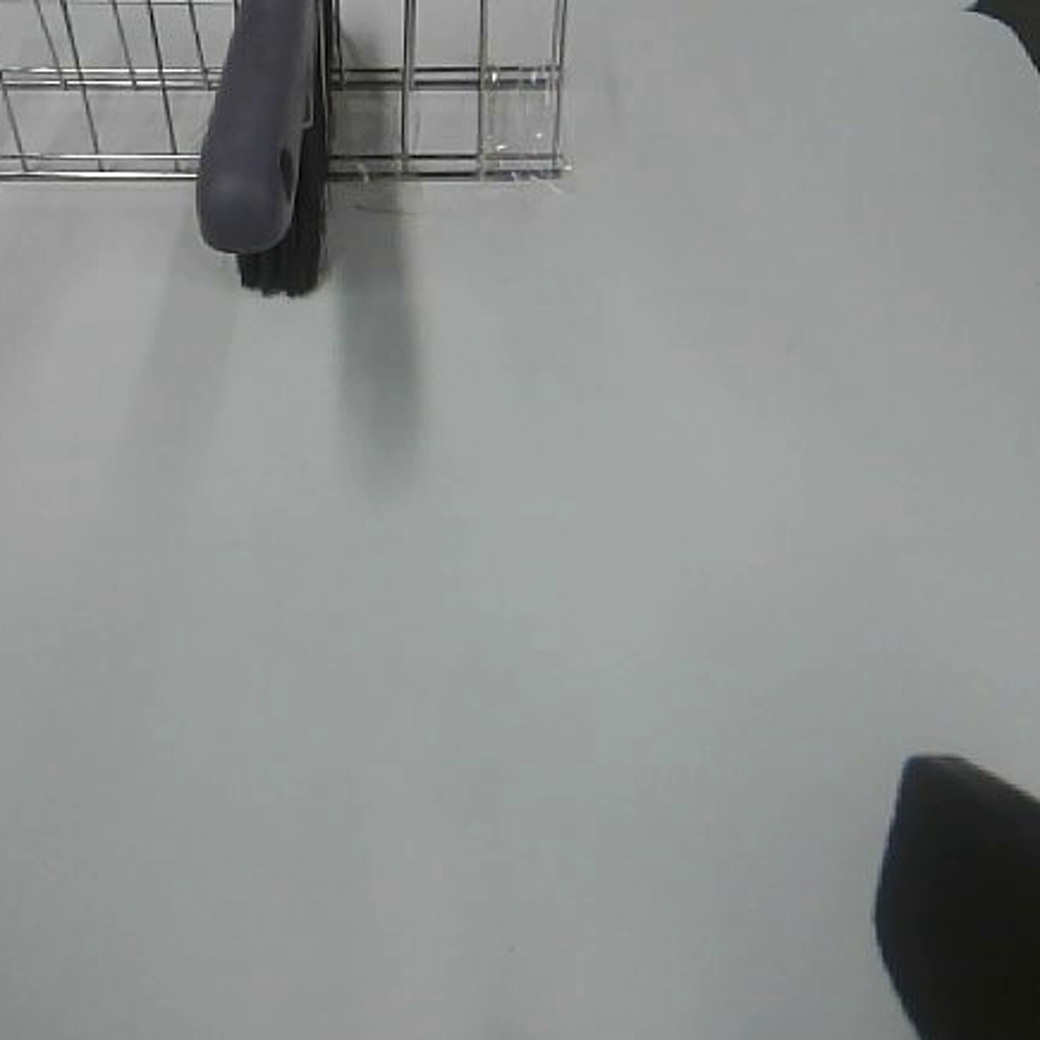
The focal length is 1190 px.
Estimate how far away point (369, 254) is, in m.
0.544
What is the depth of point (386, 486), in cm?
45.6
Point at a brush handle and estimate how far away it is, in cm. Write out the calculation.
Pixel: (247, 178)
Edges: (210, 116), (302, 132)
Apparent span = √((302 − 210)² + (132 − 116)²) = 93 px
Actual span ≈ 2.9 cm
Depth = focal length × actual span ÷ apparent span = 1190 × 2.9 ÷ 93 = 37.1 cm
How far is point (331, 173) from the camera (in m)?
0.581
